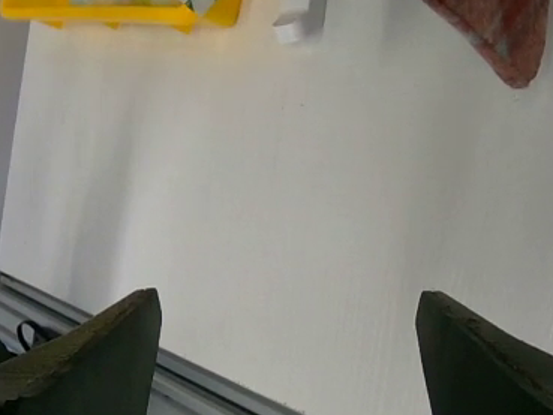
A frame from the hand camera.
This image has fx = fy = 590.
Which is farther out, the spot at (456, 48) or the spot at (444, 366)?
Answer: spot at (456, 48)
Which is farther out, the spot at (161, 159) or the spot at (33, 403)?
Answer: spot at (161, 159)
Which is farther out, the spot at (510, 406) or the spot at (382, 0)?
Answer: spot at (382, 0)
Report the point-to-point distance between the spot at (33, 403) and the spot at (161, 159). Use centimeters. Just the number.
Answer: 54.9
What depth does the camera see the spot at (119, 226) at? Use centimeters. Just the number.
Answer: 65.1
